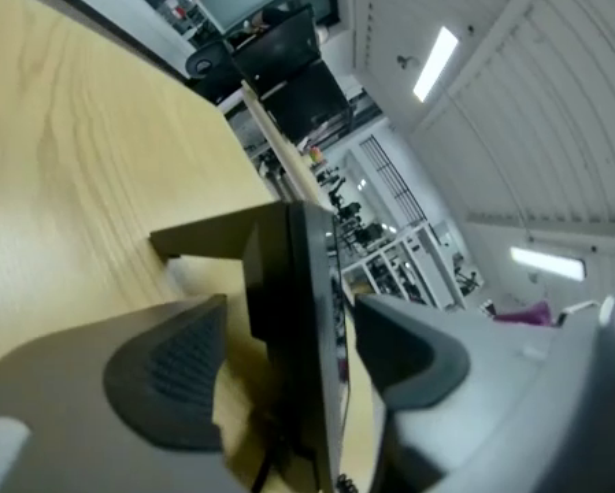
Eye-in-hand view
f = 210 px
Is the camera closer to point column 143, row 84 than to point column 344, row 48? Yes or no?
Yes
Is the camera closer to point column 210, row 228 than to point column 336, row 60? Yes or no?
Yes
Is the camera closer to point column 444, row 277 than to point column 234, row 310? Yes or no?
No
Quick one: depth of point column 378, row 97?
Roughly 10.0 ft from the viewpoint.
